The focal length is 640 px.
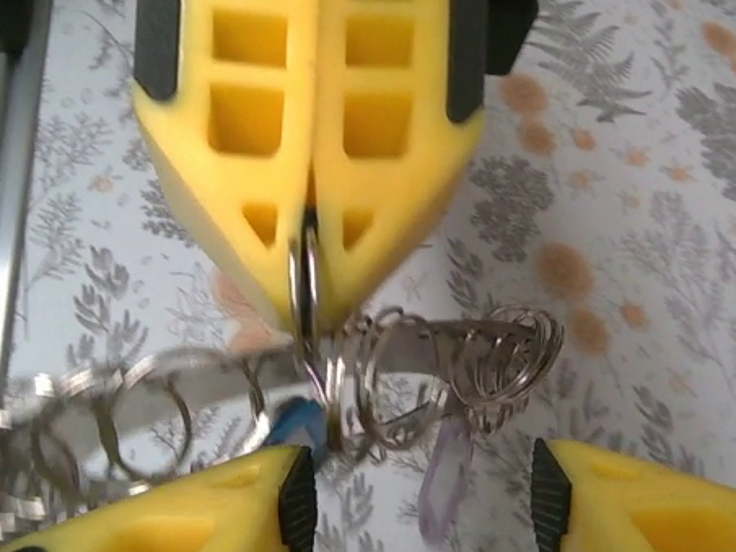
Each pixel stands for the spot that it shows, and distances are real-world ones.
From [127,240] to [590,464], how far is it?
31.8cm

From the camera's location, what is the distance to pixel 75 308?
333mm

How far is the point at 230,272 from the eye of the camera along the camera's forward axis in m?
0.103

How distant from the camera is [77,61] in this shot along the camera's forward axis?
39.6 cm

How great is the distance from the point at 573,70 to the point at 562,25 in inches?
2.02

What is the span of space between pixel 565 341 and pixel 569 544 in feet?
1.044

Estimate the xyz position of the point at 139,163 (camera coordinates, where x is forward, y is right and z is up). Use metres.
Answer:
(0.375, -0.132, 0.066)

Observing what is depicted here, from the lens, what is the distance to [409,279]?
14.84 inches

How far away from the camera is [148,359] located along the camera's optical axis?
329 mm

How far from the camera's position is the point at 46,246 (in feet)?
1.127

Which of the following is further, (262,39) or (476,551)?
(476,551)

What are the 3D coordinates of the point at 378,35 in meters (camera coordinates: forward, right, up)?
(0.094, 0.002, 0.037)

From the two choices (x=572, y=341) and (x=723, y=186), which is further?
(x=723, y=186)

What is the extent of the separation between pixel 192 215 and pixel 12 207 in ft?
0.985

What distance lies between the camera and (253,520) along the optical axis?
0.072 meters

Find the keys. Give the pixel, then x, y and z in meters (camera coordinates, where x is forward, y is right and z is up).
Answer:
(446, 481), at (0.329, 0.041, -0.104)

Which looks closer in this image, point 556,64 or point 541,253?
point 541,253

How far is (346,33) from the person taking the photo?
0.092m

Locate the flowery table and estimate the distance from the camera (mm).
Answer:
[673, 85], 503 mm
